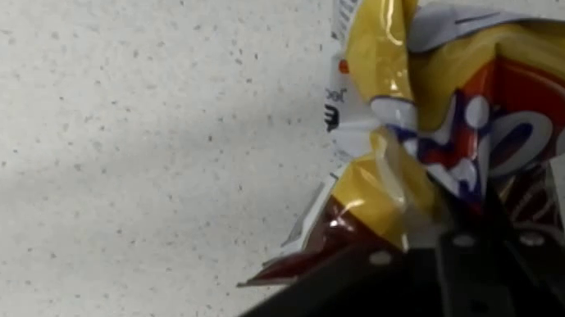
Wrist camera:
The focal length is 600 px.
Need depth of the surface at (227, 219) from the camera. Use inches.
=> Estimated at 12.2 in.
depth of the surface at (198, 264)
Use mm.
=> Maybe 321 mm.
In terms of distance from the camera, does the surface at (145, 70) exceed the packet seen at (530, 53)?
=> yes
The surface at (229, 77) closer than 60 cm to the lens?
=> yes
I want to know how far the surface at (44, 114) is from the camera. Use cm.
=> Roughly 29.4 cm.
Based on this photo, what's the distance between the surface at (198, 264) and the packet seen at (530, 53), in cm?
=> That's roughly 22.8 cm.
